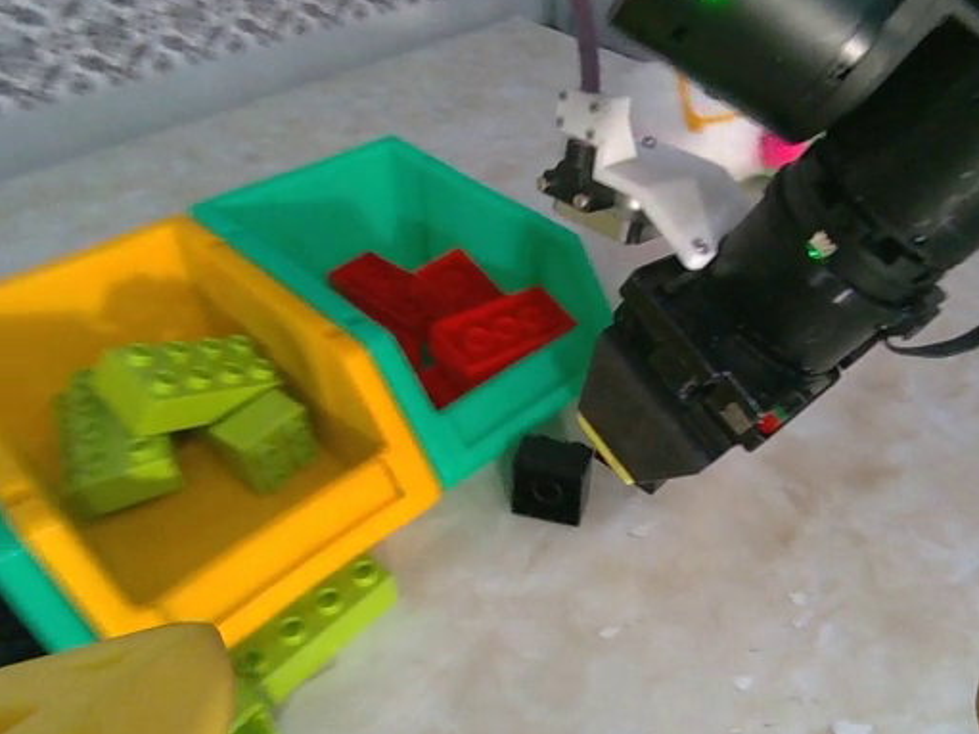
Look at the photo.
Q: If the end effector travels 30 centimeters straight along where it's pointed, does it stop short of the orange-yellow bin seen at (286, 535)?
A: no
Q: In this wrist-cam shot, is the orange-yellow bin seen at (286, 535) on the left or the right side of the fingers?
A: My answer: left.
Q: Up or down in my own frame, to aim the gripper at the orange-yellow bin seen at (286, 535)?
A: Shift down.
